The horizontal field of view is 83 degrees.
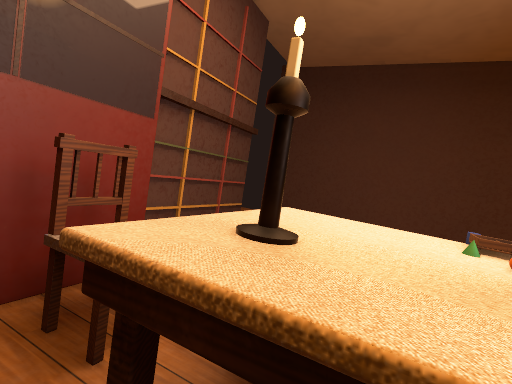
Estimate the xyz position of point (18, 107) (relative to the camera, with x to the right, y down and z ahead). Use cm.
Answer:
(-122.8, -43.7, 150.2)

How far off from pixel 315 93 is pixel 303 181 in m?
1.615

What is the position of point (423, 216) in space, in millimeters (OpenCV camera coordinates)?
(2589, 379, 4492)

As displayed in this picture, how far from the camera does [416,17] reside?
3.396 meters

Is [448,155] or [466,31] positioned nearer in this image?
[466,31]

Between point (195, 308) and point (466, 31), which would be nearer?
point (195, 308)

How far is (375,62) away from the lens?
474.8 centimetres

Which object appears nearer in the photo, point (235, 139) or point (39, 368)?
point (39, 368)

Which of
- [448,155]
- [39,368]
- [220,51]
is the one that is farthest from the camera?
[448,155]

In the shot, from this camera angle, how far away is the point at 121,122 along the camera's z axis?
2.037 meters

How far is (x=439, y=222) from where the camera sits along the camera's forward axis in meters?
4.396

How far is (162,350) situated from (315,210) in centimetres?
416.7

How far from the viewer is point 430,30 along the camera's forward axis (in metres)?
3.613

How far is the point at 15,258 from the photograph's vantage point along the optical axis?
1.604 metres

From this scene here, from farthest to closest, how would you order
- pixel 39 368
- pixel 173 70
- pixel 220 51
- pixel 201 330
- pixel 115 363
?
pixel 220 51
pixel 173 70
pixel 39 368
pixel 115 363
pixel 201 330

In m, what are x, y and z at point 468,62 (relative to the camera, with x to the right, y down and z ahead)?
(3.112, -1.896, 4.256)

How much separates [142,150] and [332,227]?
164.6cm

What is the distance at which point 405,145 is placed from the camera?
4617 mm

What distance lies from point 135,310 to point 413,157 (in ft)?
16.085

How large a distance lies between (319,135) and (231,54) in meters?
2.438

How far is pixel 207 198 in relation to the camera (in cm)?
341.3

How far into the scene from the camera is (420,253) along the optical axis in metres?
0.926

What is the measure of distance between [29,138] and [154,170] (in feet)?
3.646
